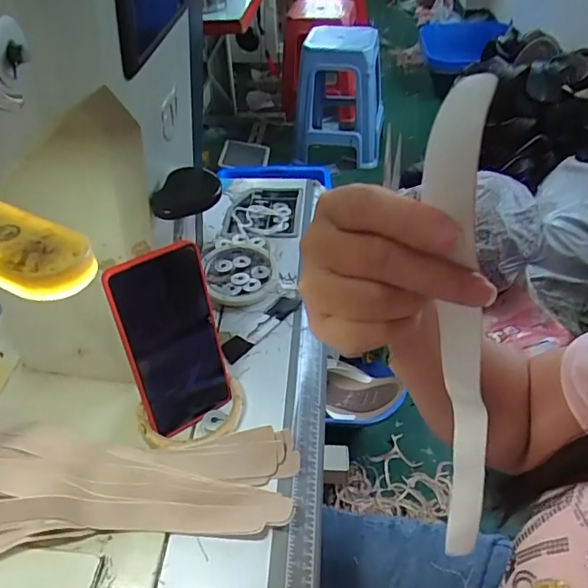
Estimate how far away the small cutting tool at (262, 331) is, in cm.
55.8
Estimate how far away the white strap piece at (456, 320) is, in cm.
26.8
